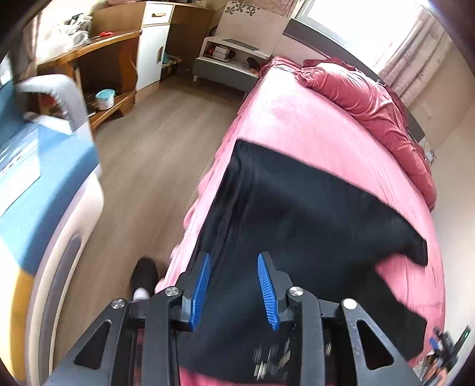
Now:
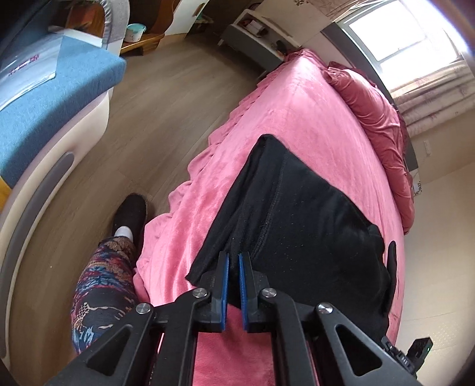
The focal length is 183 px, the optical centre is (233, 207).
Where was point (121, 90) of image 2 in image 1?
[113, 155]
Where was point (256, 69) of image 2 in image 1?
[239, 94]
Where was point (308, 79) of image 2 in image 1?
[278, 95]
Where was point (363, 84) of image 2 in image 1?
[340, 73]
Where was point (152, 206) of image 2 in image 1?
[163, 265]
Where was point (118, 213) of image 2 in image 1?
[133, 276]
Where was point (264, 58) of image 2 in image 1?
[239, 81]
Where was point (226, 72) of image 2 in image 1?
[209, 107]
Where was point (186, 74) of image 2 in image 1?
[170, 123]
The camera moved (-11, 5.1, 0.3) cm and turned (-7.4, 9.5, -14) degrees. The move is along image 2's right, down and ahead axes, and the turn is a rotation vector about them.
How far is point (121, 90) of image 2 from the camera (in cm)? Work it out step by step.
In image 1: (113, 155)
Lens distortion: too large to triangulate
Estimated depth ~ 57.8 cm
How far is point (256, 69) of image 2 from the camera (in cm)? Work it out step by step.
In image 1: (239, 94)
Lens distortion: too large to triangulate
Estimated depth ~ 122.5 cm
